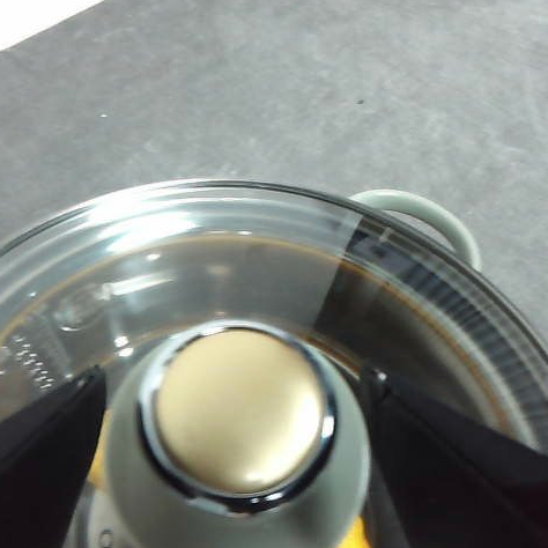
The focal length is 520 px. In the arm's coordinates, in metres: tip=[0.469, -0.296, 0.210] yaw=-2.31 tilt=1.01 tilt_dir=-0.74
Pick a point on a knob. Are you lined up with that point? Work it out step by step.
Knob: pixel (238, 428)
Spot straight below the gripper: (232, 381)
Gap right in the image ≈ 0.001 m
Gap up in the image ≈ -0.014 m
Image right, in the arm's axes = (cos(yaw), sin(yaw)) = (cos(-2.31), sin(-2.31)) = (-0.674, -0.739)
Image up, in the arm's axes = (-sin(yaw), cos(yaw)) = (0.739, -0.674)
Move = gap right · image right + gap up · image up = 0.001 · (-0.674, -0.739) + (-0.014) · (0.739, -0.674) = (-0.011, 0.009) m
Target = tip + move = (0.469, -0.296) + (-0.011, 0.009) = (0.458, -0.287) m
Distance to move = √((-0.011)² + 0.009²) = 0.014 m
Lined up (within 0.02 m)? 0.014 < 0.02, so yes
